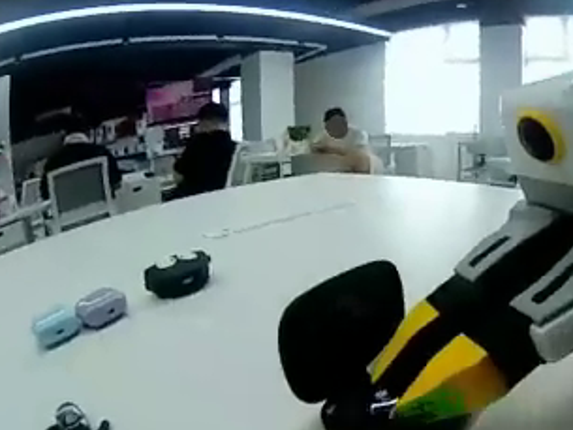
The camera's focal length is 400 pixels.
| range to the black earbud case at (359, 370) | 7.1 inches. |
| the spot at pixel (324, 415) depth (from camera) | 6.5 inches. |
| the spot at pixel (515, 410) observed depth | 6.2 inches. |
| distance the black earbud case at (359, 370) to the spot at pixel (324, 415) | 1.2 inches. |
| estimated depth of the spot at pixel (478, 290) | 6.6 inches. |
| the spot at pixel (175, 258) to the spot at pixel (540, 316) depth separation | 11.1 inches. |
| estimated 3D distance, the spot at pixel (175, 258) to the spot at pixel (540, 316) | 13.8 inches. |
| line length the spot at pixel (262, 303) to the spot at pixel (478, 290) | 8.2 inches. |
